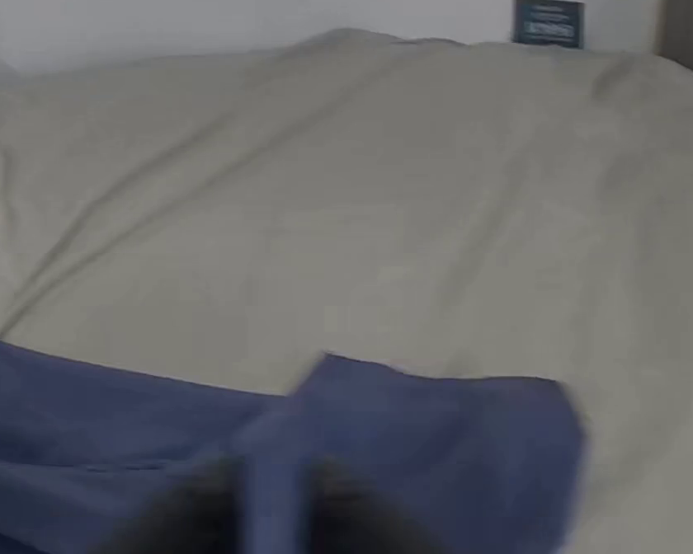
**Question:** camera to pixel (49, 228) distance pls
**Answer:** ~43.8 cm

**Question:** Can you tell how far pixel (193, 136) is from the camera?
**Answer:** ~59.1 cm

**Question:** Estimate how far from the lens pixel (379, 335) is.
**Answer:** ~33.0 cm

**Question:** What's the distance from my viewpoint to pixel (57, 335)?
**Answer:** ~32.9 cm

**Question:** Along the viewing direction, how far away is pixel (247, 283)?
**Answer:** ~37.5 cm

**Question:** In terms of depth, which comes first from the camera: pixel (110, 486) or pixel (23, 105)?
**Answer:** pixel (110, 486)

